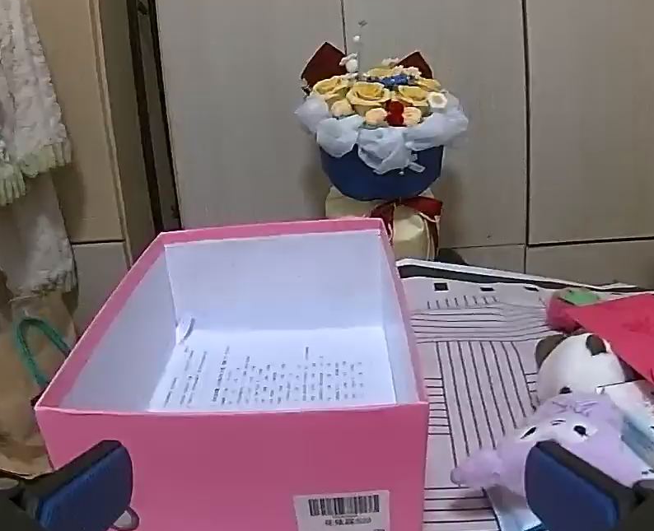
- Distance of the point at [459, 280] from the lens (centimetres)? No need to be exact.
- 72 centimetres.
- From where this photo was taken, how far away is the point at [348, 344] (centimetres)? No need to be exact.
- 56 centimetres.
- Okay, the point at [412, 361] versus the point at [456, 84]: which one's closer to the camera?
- The point at [412, 361].
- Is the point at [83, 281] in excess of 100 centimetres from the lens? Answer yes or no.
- Yes.
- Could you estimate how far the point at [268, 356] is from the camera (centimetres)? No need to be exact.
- 55 centimetres.
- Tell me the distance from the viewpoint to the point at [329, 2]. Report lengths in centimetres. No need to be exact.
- 110 centimetres.
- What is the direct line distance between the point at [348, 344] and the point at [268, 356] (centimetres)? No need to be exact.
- 7 centimetres.
